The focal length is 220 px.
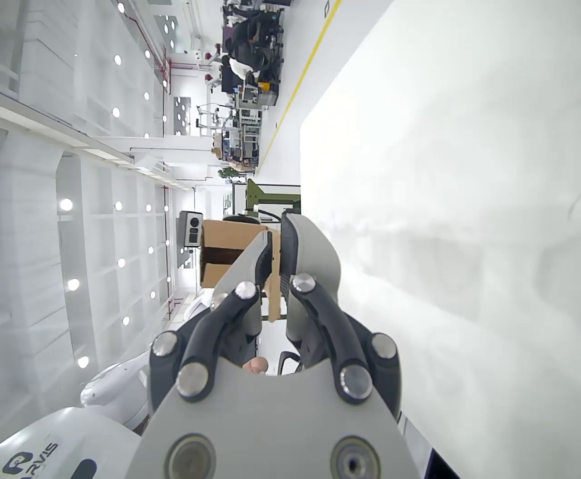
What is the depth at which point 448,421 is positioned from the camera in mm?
221

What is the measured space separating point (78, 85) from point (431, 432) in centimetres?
571.8

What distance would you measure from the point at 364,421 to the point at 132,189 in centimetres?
659.4

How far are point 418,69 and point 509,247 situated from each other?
228mm

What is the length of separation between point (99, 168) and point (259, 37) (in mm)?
4020

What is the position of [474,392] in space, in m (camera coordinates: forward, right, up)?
(0.194, 0.189, -0.163)

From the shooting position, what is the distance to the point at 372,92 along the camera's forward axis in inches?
13.42

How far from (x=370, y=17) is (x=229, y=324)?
70.05 inches

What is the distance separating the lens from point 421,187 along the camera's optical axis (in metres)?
0.26

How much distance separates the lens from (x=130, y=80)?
479.1 centimetres

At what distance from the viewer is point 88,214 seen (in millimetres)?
3991

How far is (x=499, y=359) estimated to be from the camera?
0.17 m

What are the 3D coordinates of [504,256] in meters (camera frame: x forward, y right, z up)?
(0.171, 0.186, -0.023)

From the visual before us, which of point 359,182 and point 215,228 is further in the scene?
point 359,182

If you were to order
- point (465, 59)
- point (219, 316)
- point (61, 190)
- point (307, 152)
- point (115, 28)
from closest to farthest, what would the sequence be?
point (219, 316), point (465, 59), point (307, 152), point (61, 190), point (115, 28)

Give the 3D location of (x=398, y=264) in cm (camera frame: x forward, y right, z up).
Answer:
(30.7, 16.3, -5.1)

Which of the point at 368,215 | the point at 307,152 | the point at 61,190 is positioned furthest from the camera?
the point at 61,190

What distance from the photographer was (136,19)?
4506 millimetres

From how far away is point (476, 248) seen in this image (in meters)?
0.20

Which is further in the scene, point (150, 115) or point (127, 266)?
point (150, 115)

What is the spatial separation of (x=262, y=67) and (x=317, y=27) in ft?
4.16

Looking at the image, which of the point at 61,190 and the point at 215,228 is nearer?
the point at 215,228

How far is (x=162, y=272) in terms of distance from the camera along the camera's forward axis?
621.5cm
